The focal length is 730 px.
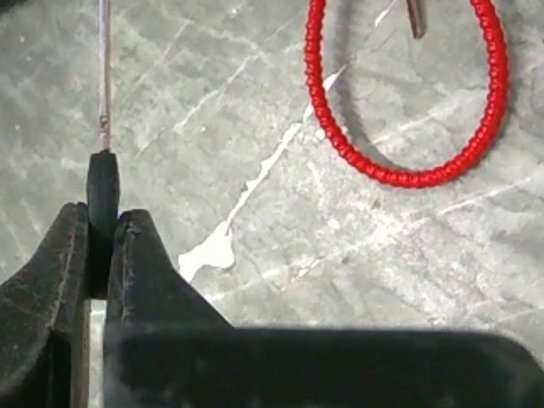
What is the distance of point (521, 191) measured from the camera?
0.229m

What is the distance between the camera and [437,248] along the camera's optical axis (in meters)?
0.244

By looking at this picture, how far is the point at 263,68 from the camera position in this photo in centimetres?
27.2

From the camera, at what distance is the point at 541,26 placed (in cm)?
22.0

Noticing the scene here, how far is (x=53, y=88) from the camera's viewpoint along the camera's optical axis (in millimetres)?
339

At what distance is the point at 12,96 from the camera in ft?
1.171

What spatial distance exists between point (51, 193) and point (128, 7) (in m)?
0.101

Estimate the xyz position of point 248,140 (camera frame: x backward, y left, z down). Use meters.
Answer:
(-0.279, 0.010, -0.024)

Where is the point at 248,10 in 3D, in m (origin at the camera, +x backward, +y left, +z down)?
(-0.274, 0.009, -0.073)

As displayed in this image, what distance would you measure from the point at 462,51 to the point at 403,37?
0.063 feet

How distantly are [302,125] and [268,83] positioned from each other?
21 mm

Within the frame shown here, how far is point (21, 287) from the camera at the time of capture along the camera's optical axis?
0.316 ft

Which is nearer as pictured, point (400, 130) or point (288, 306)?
point (400, 130)

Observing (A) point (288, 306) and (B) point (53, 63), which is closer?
(A) point (288, 306)

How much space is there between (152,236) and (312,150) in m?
0.148

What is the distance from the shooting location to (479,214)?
0.773 feet

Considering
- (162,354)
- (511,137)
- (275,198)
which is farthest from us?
(275,198)
